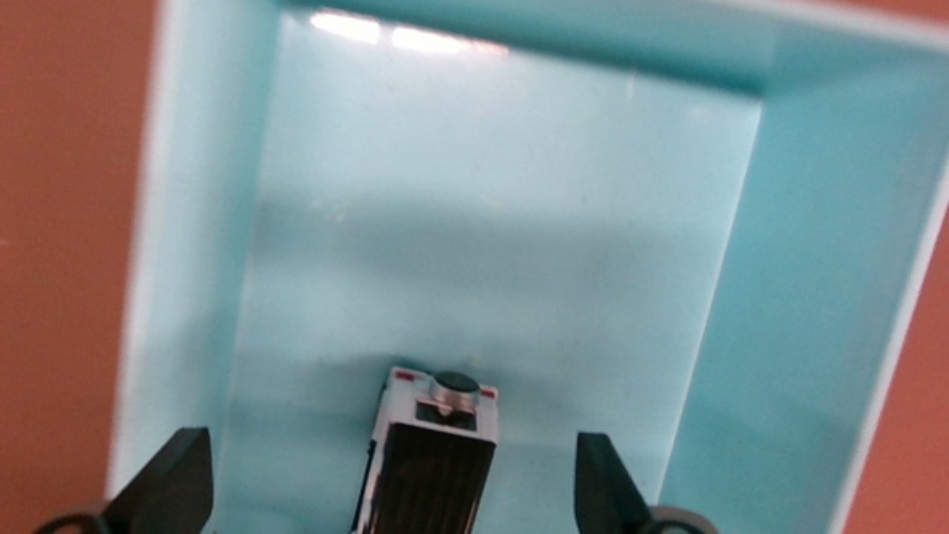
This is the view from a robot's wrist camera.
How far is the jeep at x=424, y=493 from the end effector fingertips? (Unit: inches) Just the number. 4.0
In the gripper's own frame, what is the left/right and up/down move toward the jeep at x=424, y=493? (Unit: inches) 0.2 to the right, then 2.4 down
